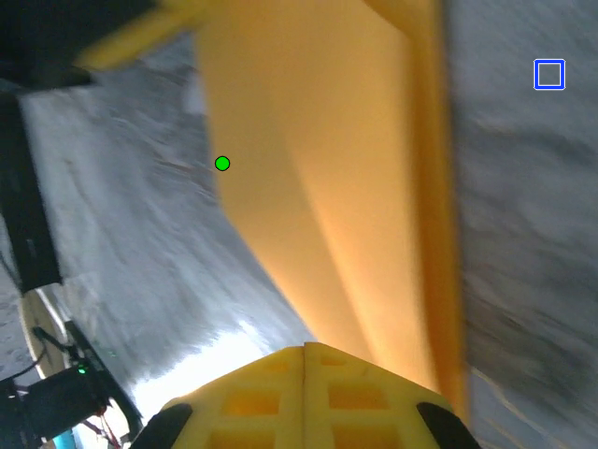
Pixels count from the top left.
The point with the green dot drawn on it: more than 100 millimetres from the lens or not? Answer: yes
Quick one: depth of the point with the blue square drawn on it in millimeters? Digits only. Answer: 66
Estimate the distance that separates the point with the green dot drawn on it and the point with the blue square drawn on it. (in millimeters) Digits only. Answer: 111
